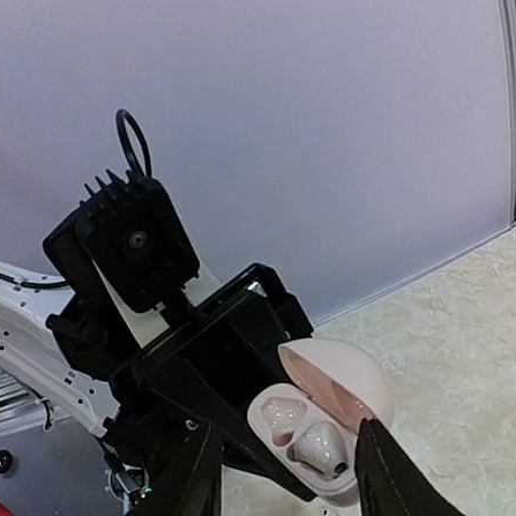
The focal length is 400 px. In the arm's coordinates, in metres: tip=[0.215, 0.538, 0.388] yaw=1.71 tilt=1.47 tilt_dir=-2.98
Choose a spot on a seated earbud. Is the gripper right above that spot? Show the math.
Seated earbud: pixel (318, 449)
Where the gripper would land: (300, 459)
Gap right in the picture: about 0.006 m
Gap up in the picture: about 0.001 m
Picture right, in the arm's axes = (cos(yaw), sin(yaw)) = (cos(1.71), sin(1.71)) = (-0.139, 0.990)
Picture up, in the arm's axes = (-sin(yaw), cos(yaw)) = (-0.990, -0.139)
Move = gap right * picture right + gap up * picture up = 0.006 * (-0.139, 0.990) + 0.001 * (-0.990, -0.139) = (-0.002, 0.006) m
Target = tip + move = (0.215, 0.538) + (-0.002, 0.006) = (0.213, 0.544) m
Length of the move = sqrt((-0.002)^2 + 0.006^2) = 0.006 m
Lined up (within 0.02 m)? 0.006 < 0.02, so yes
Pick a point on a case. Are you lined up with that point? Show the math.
Case: pixel (312, 423)
Where the gripper would land: (300, 459)
Gap right in the picture: about 0.005 m
Gap up in the picture: about 0.012 m
Picture right, in the arm's axes = (cos(yaw), sin(yaw)) = (cos(1.71), sin(1.71)) = (-0.139, 0.990)
Picture up, in the arm's axes = (-sin(yaw), cos(yaw)) = (-0.990, -0.139)
Move = gap right * picture right + gap up * picture up = 0.005 * (-0.139, 0.990) + 0.012 * (-0.990, -0.139) = (-0.013, 0.003) m
Target = tip + move = (0.215, 0.538) + (-0.013, 0.003) = (0.202, 0.541) m
Length of the move = sqrt((-0.013)^2 + 0.003^2) = 0.013 m
Lined up (within 0.02 m)? 0.013 < 0.02, so yes
